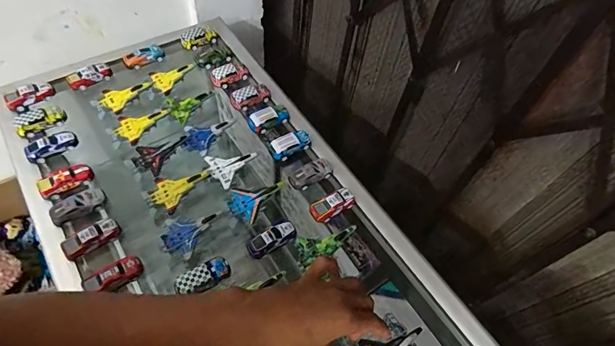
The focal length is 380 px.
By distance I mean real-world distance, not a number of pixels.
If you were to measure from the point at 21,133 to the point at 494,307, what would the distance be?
0.946 meters

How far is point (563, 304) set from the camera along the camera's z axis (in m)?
0.689

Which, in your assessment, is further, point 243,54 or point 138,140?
point 243,54

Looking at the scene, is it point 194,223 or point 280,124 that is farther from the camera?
point 280,124

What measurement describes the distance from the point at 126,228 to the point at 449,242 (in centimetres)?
80.8

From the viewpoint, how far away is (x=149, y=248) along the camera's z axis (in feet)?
3.331

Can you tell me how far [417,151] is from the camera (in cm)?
78.5

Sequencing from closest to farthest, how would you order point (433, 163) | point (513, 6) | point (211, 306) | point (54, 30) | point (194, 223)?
1. point (211, 306)
2. point (194, 223)
3. point (513, 6)
4. point (54, 30)
5. point (433, 163)

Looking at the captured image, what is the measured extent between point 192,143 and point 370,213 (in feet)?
0.891

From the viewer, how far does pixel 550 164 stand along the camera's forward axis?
1.917 feet

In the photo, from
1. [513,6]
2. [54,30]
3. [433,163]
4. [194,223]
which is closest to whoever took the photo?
[194,223]

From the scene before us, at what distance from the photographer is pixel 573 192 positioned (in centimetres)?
55.6

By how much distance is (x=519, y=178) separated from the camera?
0.641 m

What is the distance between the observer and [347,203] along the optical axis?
51.2cm

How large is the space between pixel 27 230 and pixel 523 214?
103.0cm

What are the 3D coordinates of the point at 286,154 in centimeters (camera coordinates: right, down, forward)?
(-3.0, -2.6, 54.9)

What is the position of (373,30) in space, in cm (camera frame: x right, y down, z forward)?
(12.0, -26.0, 69.5)

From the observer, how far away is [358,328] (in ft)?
1.214

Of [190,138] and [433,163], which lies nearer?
[190,138]

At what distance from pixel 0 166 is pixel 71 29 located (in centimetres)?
33.4

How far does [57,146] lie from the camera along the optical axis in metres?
0.527

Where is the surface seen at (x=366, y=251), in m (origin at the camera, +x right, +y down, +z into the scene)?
(0.094, 0.125, 0.606)

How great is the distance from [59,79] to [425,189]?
2.443 ft
